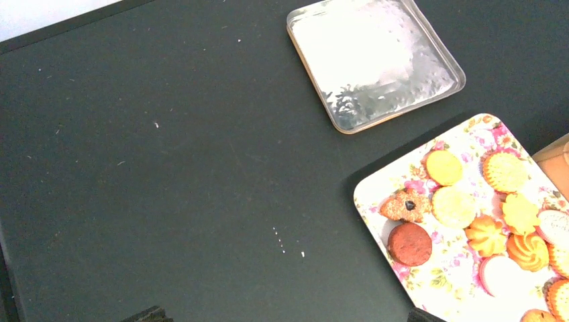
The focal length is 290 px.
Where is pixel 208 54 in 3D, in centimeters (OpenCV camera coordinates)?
(-10.2, -14.1, 37.7)

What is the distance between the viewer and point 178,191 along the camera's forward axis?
325 millimetres

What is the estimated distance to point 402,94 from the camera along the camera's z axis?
1.201 feet

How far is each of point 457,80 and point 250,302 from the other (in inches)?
14.38

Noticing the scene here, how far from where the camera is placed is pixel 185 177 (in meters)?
0.330

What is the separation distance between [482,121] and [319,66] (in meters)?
0.212

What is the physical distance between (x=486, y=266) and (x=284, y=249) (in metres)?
0.213

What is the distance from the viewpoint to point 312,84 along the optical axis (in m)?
0.369

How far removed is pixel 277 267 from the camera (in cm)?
30.7

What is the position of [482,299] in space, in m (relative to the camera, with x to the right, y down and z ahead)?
(0.204, 0.142, 0.301)

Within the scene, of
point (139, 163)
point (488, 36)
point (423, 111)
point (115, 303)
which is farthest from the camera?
point (488, 36)

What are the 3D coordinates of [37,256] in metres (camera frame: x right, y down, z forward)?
(-0.259, 0.097, 0.301)

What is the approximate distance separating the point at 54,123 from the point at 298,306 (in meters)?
0.350

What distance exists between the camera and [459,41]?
0.398 metres

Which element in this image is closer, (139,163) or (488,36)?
(139,163)

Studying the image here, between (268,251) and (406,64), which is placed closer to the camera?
(268,251)

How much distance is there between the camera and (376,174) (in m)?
0.326

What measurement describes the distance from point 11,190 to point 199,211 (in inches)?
8.28

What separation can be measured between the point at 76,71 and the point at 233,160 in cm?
23.5

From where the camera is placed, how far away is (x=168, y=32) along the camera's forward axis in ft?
1.262

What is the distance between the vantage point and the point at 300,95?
36.5 centimetres

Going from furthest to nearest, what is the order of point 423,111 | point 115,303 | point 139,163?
1. point 423,111
2. point 139,163
3. point 115,303
